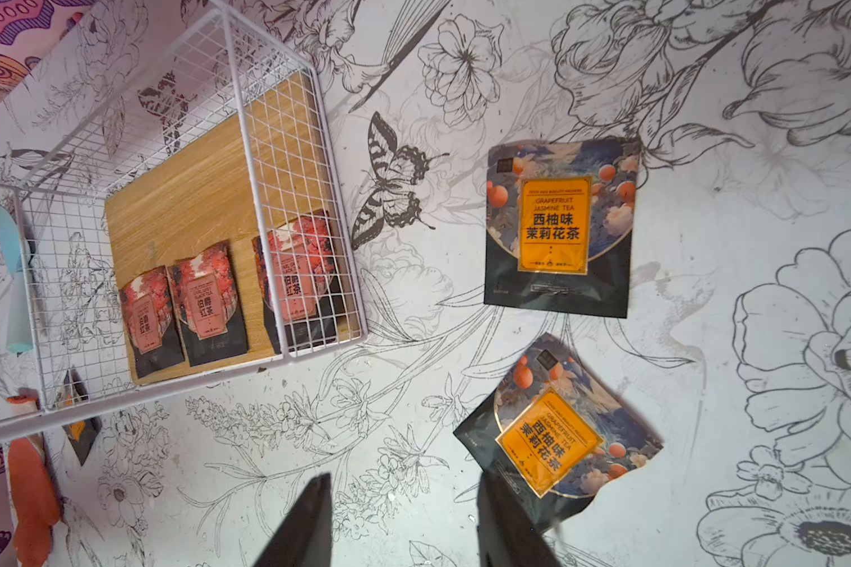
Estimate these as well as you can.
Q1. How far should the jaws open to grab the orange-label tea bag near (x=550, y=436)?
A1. 4.9 cm.

